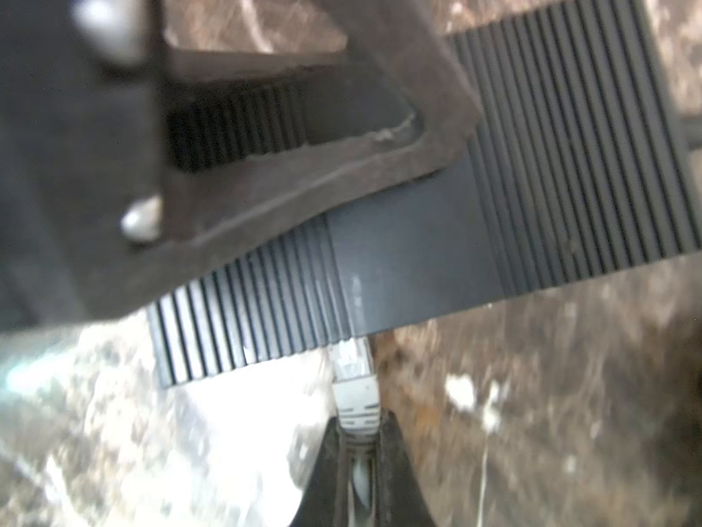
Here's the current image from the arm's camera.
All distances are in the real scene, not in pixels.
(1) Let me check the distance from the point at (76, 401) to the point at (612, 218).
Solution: ~17.5 cm
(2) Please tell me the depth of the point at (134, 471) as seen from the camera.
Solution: Roughly 10.6 cm.
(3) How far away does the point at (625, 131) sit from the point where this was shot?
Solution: About 7.1 cm.
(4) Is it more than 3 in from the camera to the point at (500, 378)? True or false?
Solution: true
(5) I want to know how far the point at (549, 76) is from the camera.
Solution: 7.2 cm or so.
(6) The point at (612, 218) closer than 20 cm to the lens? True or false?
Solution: true
